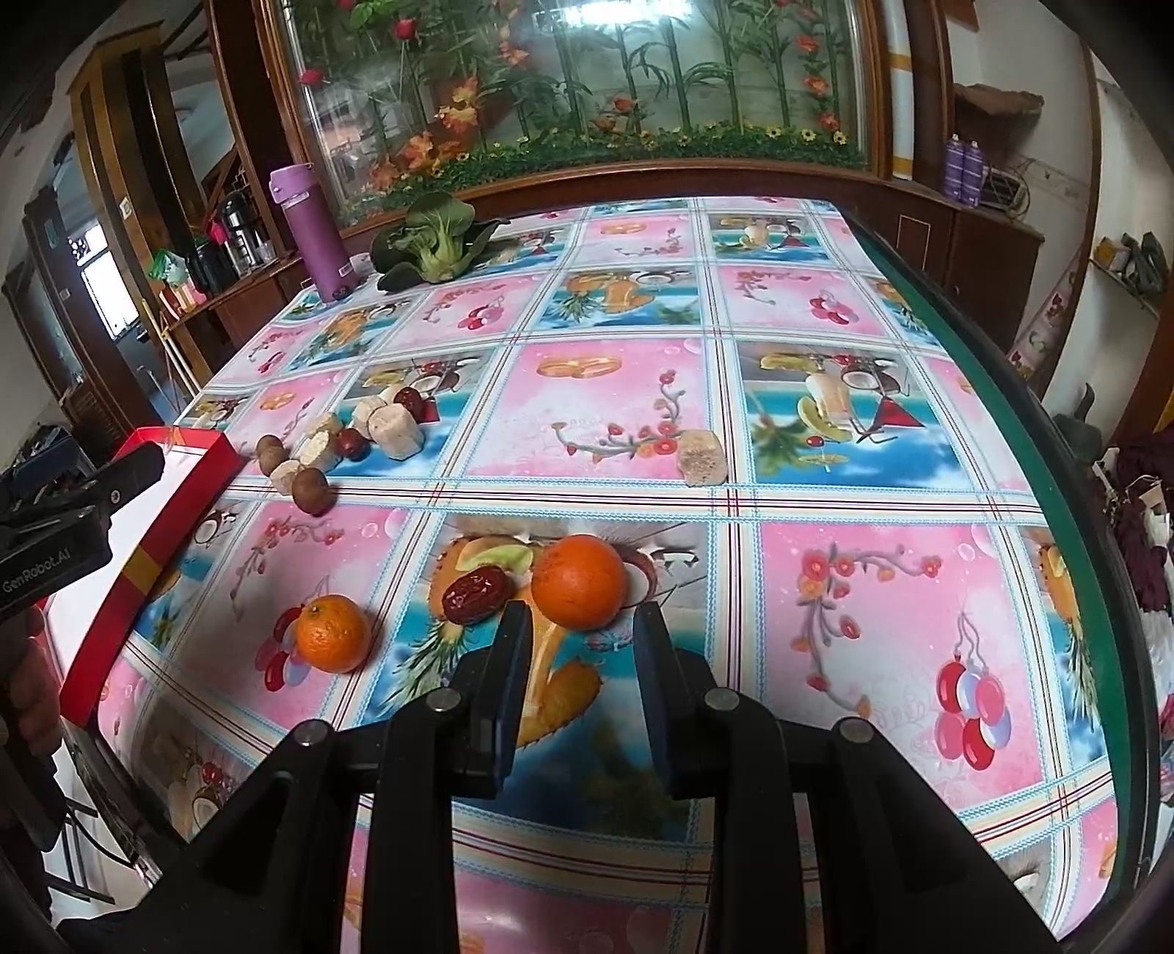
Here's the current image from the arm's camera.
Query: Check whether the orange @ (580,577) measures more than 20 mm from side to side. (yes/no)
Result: Yes
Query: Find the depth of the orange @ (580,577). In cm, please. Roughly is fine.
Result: 15 cm
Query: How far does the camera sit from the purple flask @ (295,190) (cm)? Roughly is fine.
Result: 40 cm
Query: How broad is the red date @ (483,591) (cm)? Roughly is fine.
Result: 2 cm
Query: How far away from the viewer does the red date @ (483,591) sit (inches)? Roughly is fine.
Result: 6 in
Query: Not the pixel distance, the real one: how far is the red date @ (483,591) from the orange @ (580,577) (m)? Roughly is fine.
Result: 0.04 m
